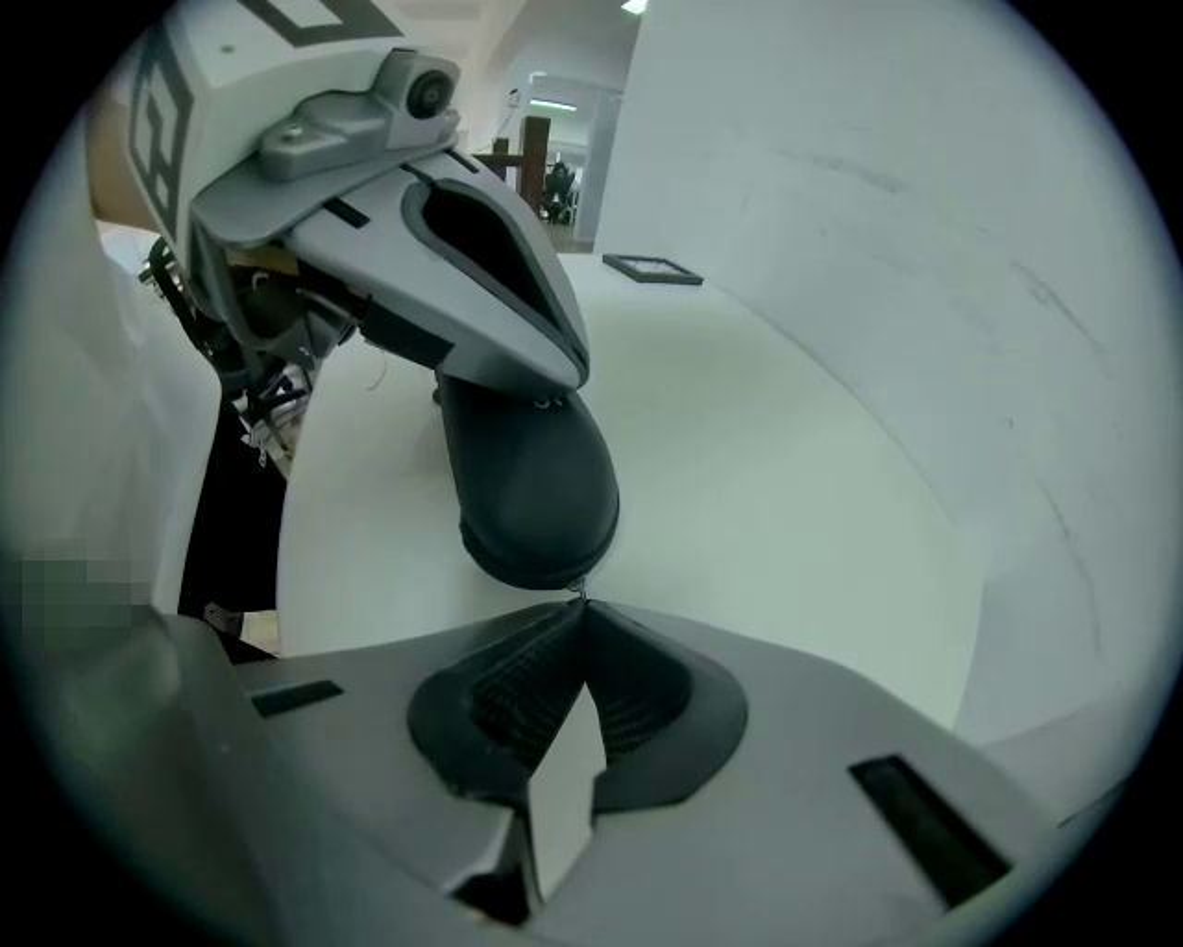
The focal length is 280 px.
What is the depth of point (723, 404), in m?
0.228
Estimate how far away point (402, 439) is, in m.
0.153
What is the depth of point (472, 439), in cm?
10.3
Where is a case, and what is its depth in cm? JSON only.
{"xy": [538, 491], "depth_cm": 9.7}
